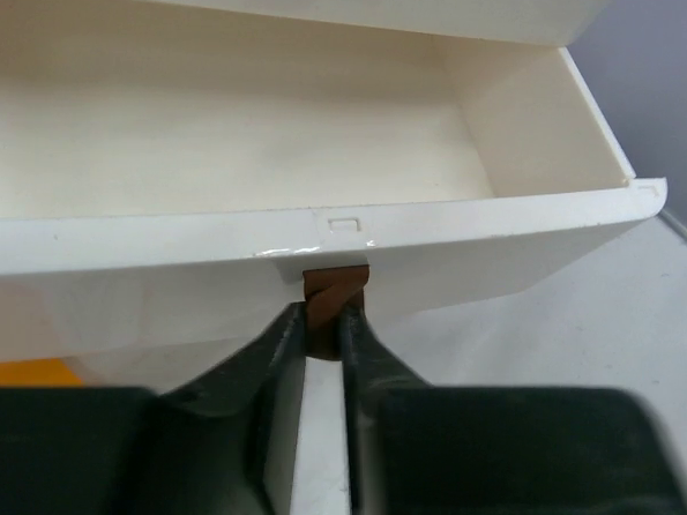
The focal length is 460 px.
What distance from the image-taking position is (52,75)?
17.9 cm

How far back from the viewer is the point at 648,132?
0.432 meters

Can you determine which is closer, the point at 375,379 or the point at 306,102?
the point at 375,379

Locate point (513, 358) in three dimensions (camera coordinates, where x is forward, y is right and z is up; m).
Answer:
(0.296, 0.111, -0.066)

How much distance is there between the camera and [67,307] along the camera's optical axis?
11.8 centimetres

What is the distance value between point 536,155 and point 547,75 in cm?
3.4

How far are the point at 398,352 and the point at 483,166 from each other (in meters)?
0.118

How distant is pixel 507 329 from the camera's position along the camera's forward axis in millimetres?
305

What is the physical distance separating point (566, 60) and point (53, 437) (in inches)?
8.48

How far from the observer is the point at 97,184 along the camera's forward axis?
0.584 feet

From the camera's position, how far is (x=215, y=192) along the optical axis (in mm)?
193

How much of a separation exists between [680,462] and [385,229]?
308mm

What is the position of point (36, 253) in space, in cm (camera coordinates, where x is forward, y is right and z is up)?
(9.8, -6.7, 0.1)

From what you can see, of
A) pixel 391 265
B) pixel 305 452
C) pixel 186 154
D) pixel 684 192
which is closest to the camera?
pixel 391 265

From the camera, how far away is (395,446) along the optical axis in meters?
0.031

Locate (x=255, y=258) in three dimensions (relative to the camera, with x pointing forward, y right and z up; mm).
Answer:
(114, -22, 0)

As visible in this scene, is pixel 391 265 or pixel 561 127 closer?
pixel 391 265

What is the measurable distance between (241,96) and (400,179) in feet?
0.266

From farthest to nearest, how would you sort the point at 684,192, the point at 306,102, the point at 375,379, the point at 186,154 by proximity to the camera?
the point at 684,192
the point at 306,102
the point at 186,154
the point at 375,379

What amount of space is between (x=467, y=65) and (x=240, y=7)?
0.139 metres

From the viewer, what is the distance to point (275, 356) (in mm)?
97

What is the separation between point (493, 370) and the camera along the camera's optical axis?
0.288 metres

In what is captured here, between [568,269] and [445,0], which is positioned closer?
[445,0]
